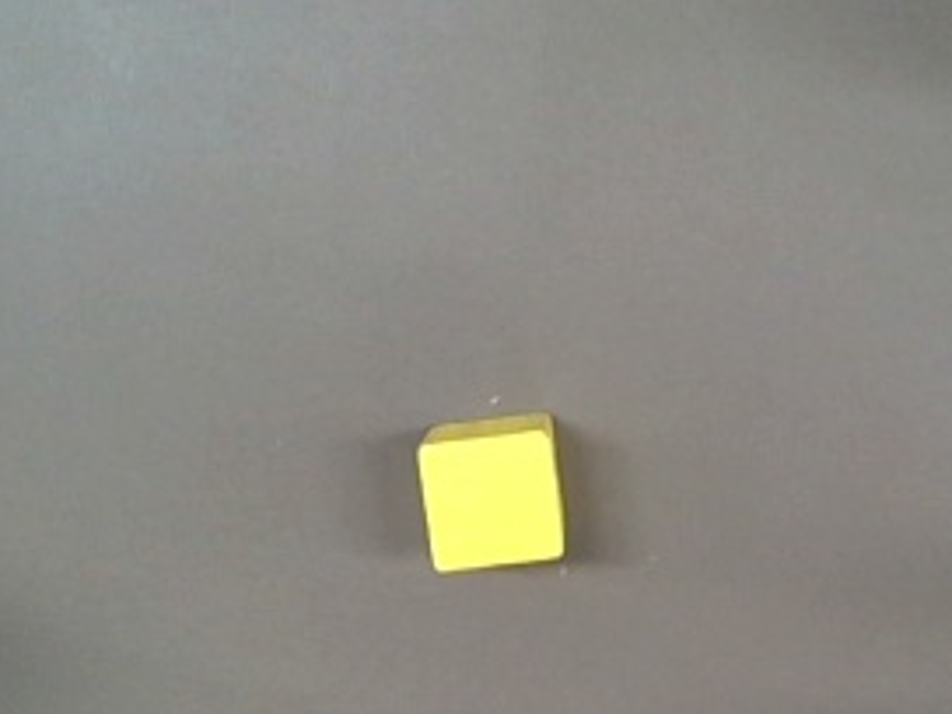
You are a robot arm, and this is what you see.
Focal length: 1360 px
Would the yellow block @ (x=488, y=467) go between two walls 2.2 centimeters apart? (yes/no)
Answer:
No.
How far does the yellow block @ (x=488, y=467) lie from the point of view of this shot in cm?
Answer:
Roughly 50.5 centimeters.
